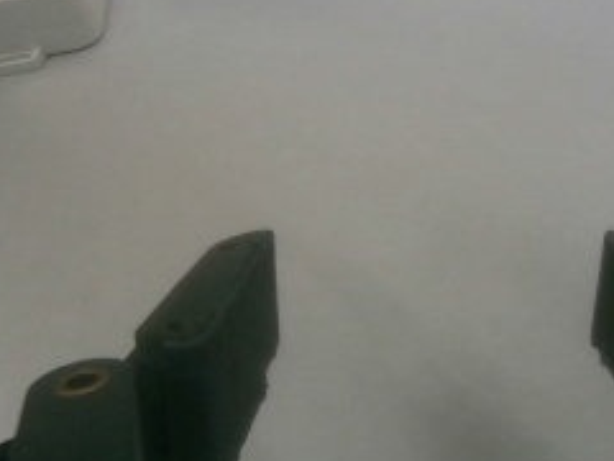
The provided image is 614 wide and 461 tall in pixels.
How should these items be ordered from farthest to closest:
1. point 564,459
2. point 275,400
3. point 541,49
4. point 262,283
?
point 541,49 > point 275,400 > point 564,459 > point 262,283

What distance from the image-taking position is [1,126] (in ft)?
0.77

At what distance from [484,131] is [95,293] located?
139 mm

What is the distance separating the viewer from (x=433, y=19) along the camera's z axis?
0.798 feet

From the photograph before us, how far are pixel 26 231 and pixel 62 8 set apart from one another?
106 millimetres

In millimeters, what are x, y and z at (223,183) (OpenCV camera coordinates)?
(-28, -16, 198)

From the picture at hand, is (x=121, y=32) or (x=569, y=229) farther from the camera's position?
(x=121, y=32)

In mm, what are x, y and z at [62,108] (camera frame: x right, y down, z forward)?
(-95, -48, 236)

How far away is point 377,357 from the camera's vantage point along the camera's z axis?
14.9 cm

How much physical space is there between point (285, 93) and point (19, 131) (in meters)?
0.10

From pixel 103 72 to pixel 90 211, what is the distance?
0.256 ft

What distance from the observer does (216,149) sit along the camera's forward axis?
8.23 inches

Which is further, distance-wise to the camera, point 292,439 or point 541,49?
point 541,49

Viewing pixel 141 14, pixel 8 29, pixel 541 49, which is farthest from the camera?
pixel 141 14

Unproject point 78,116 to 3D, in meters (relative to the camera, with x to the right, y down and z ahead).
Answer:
(-0.088, -0.044, 0.231)

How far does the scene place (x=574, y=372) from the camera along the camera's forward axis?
13.7 centimetres

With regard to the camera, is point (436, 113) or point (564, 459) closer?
point (564, 459)

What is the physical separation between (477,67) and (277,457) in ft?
0.54

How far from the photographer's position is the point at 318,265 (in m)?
0.17

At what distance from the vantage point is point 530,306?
5.93 inches

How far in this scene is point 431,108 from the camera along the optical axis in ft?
0.68

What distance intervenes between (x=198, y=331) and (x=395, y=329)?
0.307 ft

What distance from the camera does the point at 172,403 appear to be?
0.07m
